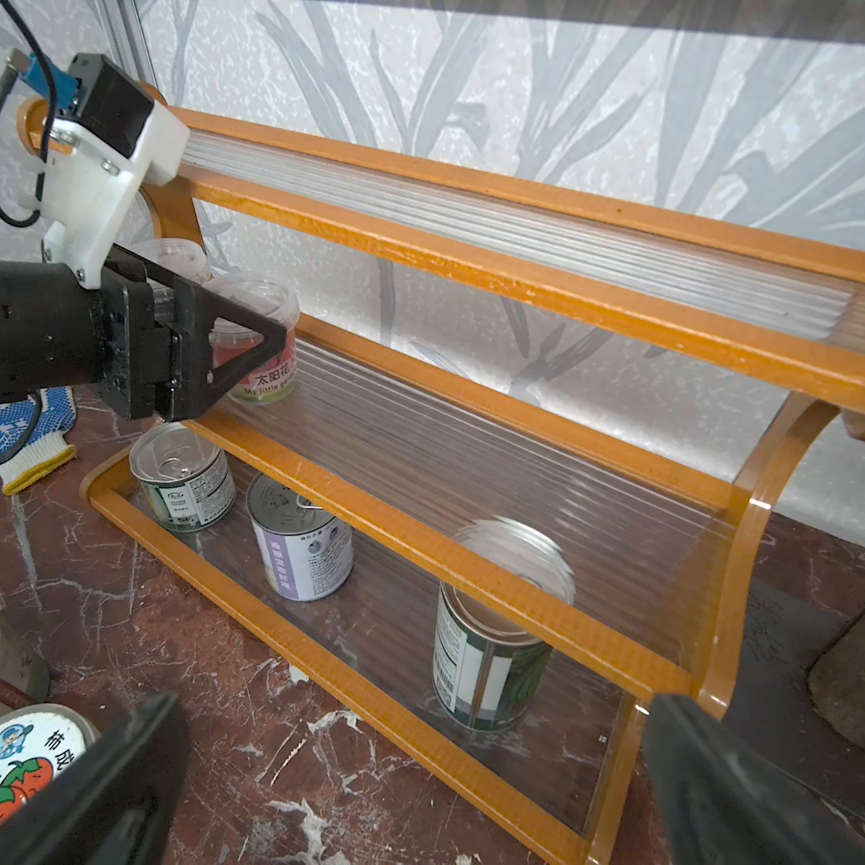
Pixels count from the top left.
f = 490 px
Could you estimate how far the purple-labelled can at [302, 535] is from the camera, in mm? roughly 345 millimetres
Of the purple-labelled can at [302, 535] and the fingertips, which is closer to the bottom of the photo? the fingertips
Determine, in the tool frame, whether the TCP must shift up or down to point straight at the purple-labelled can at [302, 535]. down
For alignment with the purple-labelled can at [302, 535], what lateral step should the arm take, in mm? left by 82 millimetres
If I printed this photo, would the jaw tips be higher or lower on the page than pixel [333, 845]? higher
